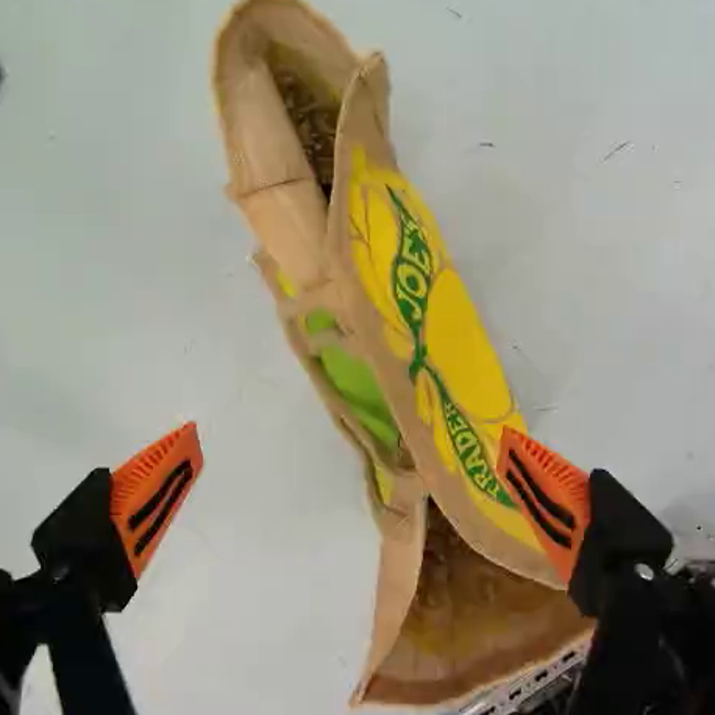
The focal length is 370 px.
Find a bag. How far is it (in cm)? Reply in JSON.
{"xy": [384, 331], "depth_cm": 25.9}
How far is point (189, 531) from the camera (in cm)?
62.2
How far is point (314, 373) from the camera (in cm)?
47.5
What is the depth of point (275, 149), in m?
0.230
